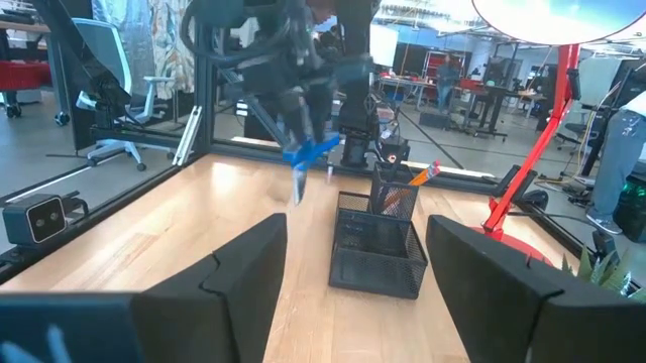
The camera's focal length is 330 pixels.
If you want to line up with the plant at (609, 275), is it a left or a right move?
Right.
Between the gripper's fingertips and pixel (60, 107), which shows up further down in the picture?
The gripper's fingertips.
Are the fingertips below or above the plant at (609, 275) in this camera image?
Above.
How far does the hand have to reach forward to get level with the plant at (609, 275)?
Roughly 0.126 m.
